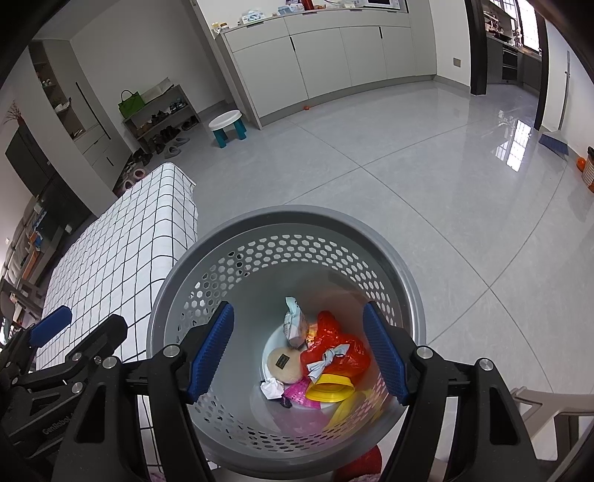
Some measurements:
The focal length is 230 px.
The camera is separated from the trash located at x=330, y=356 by 0.298 m.
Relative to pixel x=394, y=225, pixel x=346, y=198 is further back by 0.134 m.
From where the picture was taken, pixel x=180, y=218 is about 0.403 m away.
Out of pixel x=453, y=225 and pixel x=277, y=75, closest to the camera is pixel x=453, y=225.
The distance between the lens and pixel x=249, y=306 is 0.345 m.
